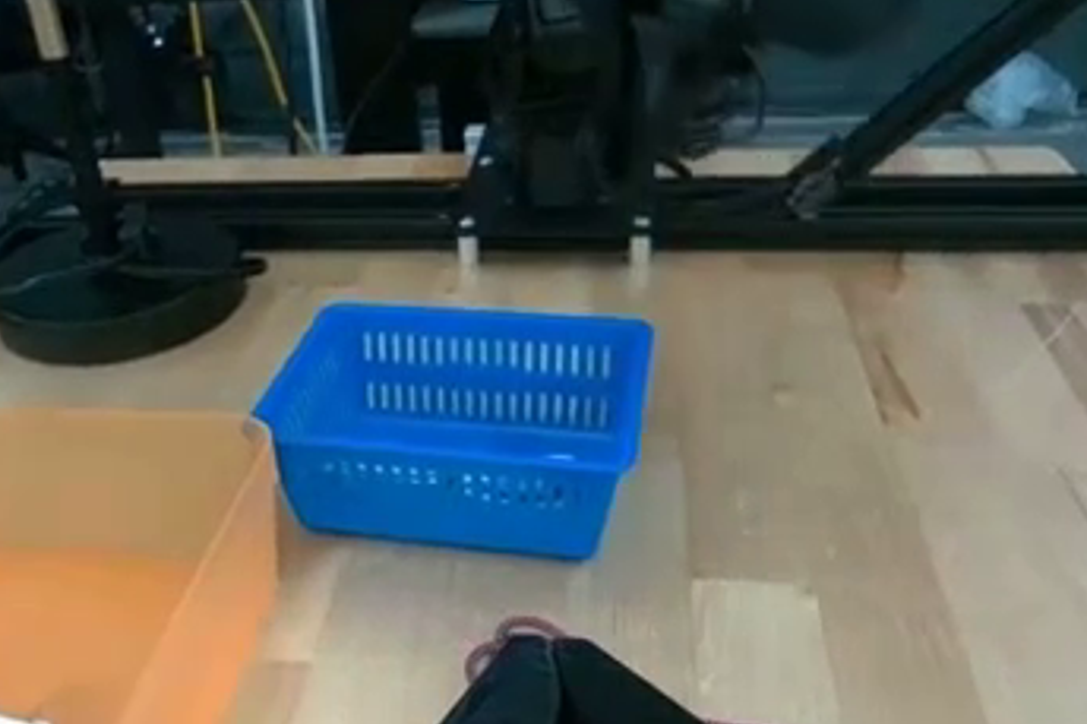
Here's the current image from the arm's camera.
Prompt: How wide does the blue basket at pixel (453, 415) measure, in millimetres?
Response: 153mm

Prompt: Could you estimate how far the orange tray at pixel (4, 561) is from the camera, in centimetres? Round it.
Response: 44cm

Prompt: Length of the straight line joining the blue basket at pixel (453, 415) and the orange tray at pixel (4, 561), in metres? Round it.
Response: 0.21m

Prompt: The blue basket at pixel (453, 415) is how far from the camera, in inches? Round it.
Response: 20in

